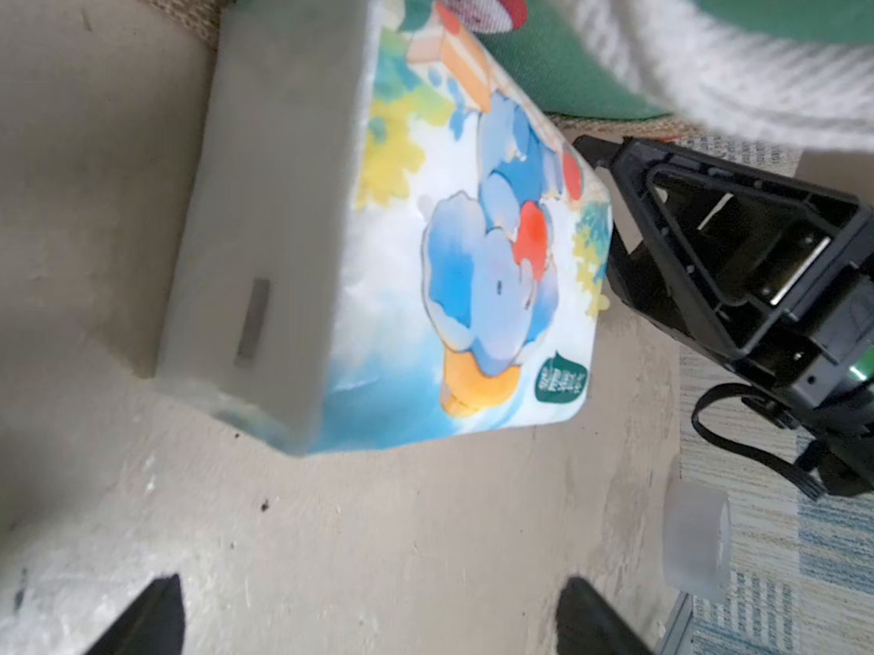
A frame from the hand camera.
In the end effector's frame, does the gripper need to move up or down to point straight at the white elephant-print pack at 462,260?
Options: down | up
up

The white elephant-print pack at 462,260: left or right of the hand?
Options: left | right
right

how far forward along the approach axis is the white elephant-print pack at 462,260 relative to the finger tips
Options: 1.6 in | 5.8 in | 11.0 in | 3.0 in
1.6 in

